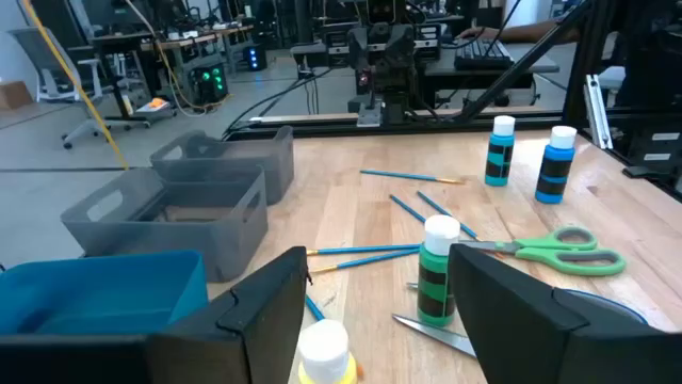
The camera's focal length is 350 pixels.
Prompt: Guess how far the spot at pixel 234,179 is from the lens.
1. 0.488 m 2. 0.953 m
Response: 1

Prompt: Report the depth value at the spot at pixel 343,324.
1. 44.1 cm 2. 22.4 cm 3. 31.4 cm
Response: 3

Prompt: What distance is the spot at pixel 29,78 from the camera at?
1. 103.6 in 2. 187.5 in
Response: 2

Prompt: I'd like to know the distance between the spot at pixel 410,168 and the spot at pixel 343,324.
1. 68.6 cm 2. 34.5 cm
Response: 2

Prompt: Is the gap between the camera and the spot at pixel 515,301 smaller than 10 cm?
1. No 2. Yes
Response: 2

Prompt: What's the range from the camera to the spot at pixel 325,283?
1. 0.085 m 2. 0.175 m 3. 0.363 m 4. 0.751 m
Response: 3

